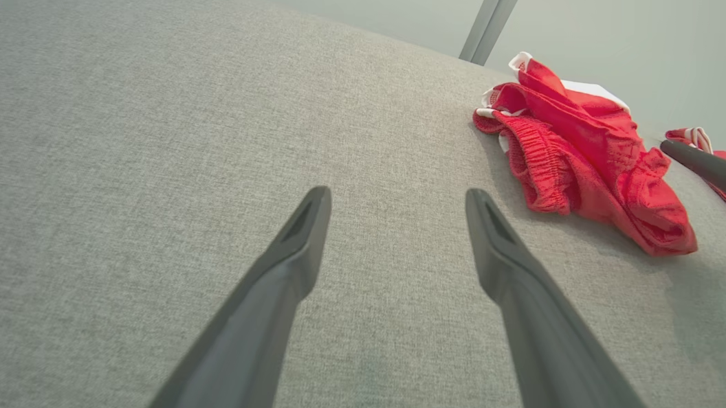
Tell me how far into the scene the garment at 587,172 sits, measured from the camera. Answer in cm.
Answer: 21.5
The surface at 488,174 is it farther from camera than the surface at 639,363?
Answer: yes
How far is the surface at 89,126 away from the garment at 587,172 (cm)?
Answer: 31.5
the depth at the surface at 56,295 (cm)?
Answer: 14.6
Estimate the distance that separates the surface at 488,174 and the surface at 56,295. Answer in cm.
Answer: 25.8
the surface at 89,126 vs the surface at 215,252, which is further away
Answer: surface at 89,126
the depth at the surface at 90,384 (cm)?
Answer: 13.4
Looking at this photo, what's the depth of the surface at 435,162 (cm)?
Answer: 24.6
